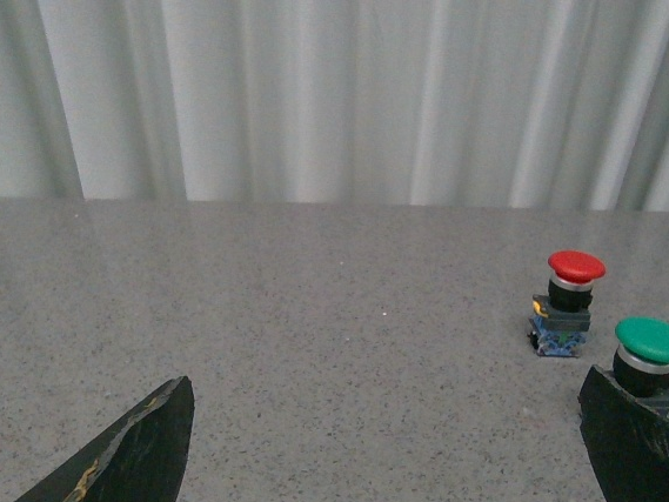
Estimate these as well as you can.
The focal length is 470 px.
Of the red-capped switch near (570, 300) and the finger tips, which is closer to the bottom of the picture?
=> the finger tips
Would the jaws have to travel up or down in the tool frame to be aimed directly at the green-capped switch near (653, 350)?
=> down
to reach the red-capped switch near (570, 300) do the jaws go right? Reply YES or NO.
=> YES
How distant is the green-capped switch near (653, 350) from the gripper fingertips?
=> roughly 22.1 centimetres
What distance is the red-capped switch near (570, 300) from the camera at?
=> roughly 33.9 centimetres
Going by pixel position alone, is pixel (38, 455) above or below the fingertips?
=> below
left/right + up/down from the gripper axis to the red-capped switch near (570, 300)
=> 16.2 centimetres to the right, 10.7 centimetres down
